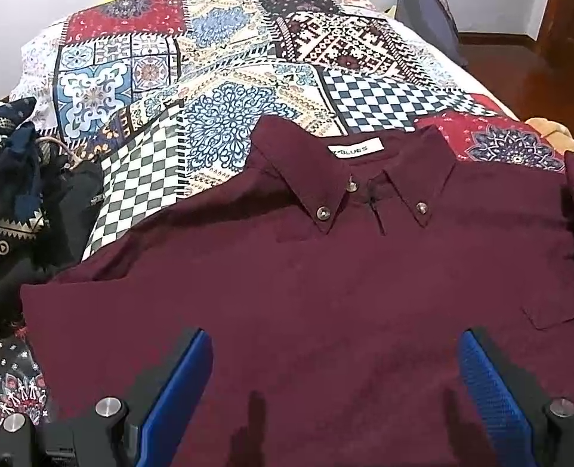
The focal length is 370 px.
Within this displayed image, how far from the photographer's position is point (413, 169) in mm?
307

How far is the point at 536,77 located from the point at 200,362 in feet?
6.620

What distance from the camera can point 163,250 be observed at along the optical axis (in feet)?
0.872

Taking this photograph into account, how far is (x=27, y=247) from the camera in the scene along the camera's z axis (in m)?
0.249

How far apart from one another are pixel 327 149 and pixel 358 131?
0.115m

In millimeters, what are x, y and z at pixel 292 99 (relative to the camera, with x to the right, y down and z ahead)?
(3, -151, 395)

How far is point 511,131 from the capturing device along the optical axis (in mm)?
372

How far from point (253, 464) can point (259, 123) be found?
243mm

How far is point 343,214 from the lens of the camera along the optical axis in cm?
28.0

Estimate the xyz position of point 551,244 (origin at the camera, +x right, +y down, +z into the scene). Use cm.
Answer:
(22.3, 0.9, 25.2)

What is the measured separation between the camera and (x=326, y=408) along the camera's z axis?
16.0 centimetres

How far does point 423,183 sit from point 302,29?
0.375m

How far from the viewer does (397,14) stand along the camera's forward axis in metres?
1.328

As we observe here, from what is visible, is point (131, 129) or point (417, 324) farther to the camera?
point (131, 129)

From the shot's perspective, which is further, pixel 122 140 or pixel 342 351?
pixel 122 140

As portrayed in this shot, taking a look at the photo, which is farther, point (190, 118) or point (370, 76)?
point (370, 76)

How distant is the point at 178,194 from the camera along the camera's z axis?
0.321 metres
